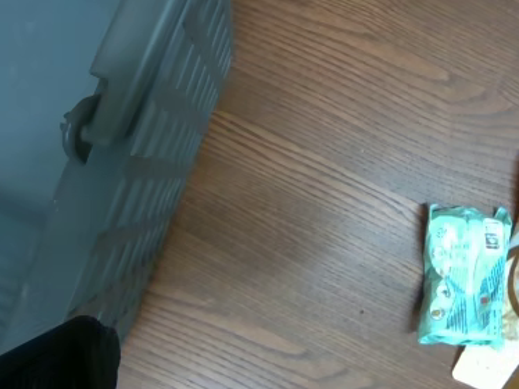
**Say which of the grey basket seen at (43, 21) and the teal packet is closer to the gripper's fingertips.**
the teal packet

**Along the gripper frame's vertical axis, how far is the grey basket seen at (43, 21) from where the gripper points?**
up: 0.029 m

